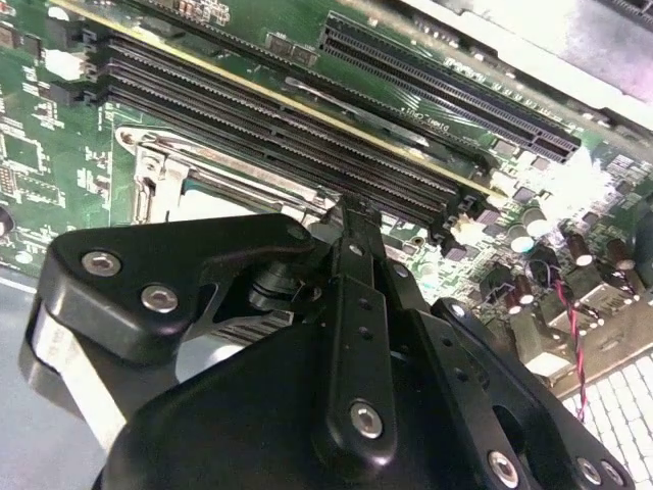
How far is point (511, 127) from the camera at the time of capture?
0.129m

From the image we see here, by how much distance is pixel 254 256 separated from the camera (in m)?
0.096

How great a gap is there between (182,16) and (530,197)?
138mm

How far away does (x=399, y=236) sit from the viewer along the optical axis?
0.176m

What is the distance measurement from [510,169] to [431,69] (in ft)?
0.170

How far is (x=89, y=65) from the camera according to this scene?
0.420ft

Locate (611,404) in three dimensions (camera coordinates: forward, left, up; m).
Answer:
(0.155, -0.111, -0.063)

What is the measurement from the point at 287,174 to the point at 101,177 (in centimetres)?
8.4

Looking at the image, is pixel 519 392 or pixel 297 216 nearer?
pixel 519 392

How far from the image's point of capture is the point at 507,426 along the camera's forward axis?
9.4 centimetres

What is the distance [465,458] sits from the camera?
0.064 meters

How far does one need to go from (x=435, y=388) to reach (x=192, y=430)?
4.6cm

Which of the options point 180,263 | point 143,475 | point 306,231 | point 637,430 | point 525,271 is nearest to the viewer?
point 143,475

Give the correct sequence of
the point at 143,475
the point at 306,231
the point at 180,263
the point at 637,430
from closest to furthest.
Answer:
the point at 143,475 < the point at 180,263 < the point at 306,231 < the point at 637,430

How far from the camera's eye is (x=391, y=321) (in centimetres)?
10.6

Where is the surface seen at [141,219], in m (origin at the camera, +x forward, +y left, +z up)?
(0.181, 0.082, 0.010)

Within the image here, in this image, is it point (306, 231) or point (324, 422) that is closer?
point (324, 422)

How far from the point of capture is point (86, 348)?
0.066 m

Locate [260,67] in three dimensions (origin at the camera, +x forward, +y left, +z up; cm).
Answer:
(13.0, 2.1, 5.6)

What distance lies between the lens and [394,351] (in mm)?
99

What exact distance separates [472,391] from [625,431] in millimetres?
113

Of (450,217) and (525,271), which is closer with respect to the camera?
(450,217)

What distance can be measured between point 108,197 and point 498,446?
7.06 inches
